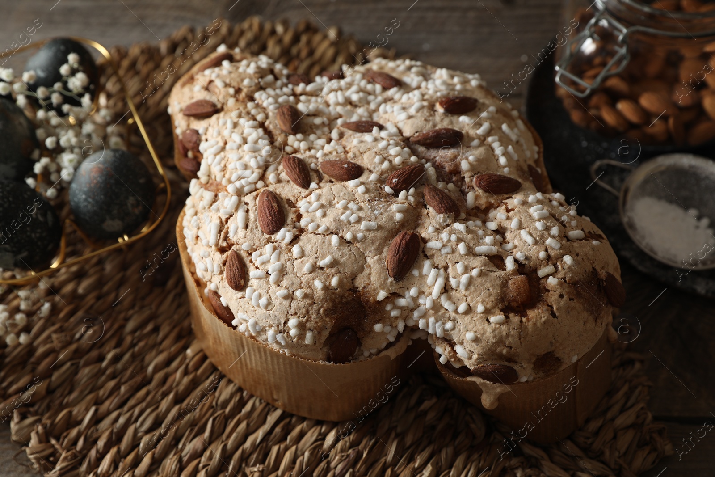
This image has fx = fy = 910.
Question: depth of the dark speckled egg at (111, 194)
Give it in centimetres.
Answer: 45.4 centimetres

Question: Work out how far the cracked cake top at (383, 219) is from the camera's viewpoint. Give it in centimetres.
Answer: 40.9 centimetres

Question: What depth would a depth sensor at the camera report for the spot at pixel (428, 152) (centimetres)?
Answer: 43.4 centimetres

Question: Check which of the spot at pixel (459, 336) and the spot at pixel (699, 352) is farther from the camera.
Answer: the spot at pixel (699, 352)

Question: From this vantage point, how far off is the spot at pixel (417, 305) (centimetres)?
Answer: 40.2 centimetres

